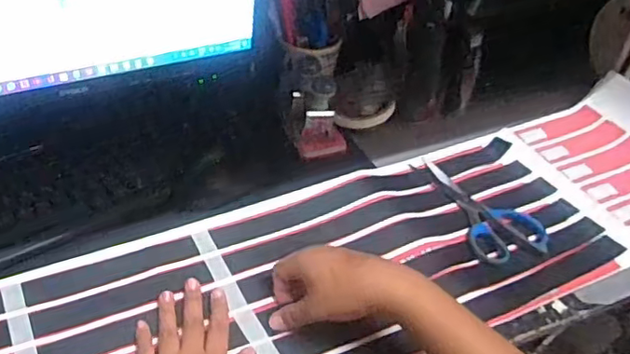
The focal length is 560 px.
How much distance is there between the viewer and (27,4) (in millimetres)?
484

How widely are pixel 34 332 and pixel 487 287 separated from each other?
43.4cm

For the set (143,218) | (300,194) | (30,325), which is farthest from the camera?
(300,194)

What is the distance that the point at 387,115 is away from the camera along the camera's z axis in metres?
0.693

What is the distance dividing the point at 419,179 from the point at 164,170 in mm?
297

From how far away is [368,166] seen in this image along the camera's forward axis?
0.687 m

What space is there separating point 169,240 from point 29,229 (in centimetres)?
14.0

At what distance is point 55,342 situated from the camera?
1.478 feet

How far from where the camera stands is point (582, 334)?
119.5cm

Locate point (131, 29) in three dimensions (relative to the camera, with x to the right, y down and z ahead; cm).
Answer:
(-18.6, -15.0, 55.8)

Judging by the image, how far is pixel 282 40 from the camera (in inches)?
26.46

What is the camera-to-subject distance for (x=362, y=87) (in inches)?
27.64

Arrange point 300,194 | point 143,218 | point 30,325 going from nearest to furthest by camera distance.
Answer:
1. point 30,325
2. point 143,218
3. point 300,194

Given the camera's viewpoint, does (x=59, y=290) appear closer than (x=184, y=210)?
Yes

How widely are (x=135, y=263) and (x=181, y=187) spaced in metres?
0.099

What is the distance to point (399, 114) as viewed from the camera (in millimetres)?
706

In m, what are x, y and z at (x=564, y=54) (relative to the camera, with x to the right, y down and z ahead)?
(0.334, -0.166, 0.878)

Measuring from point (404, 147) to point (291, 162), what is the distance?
14.2cm

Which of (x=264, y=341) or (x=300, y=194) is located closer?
(x=264, y=341)

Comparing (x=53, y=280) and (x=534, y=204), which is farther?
(x=534, y=204)

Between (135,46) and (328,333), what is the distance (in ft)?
1.132

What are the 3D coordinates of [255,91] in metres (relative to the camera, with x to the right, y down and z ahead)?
(-0.070, -0.097, 0.651)

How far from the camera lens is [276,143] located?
658 millimetres
